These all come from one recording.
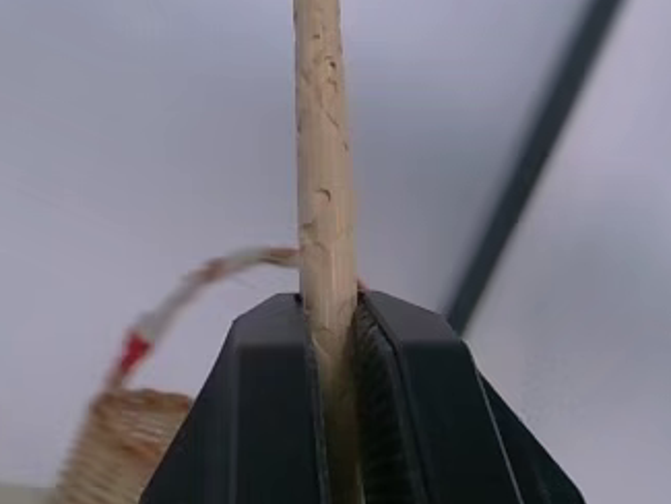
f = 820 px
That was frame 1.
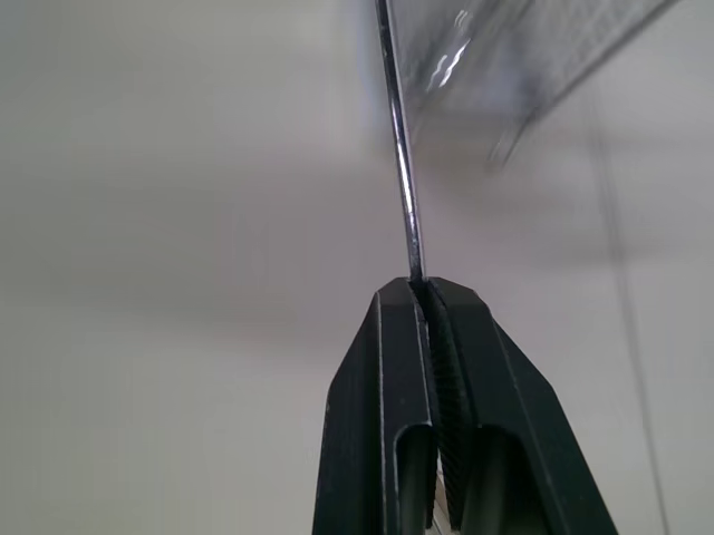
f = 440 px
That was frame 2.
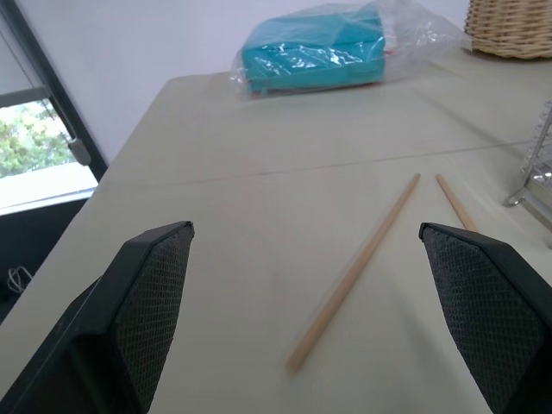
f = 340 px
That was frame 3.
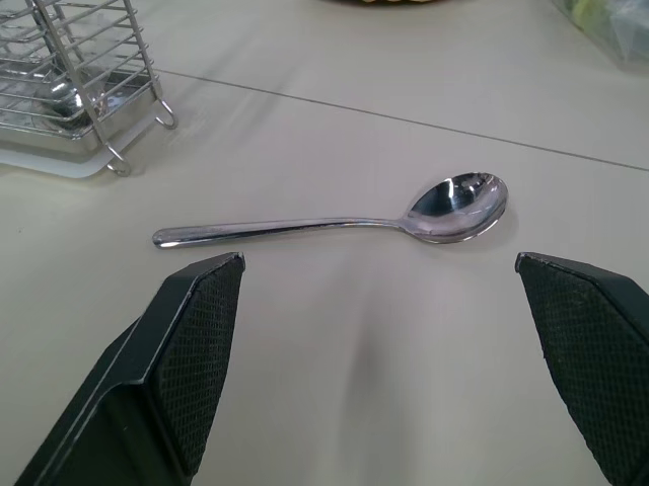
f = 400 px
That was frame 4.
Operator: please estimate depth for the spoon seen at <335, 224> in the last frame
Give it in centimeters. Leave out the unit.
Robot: 20.2
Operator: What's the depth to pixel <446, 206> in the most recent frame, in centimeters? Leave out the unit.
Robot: 19.7
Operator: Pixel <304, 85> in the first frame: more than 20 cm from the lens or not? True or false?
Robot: False.
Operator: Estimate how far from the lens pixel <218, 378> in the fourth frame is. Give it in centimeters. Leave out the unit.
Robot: 8.1
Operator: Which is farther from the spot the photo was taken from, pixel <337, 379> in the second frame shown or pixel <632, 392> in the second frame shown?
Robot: pixel <632, 392> in the second frame shown
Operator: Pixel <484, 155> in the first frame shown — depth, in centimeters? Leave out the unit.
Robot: 84.3
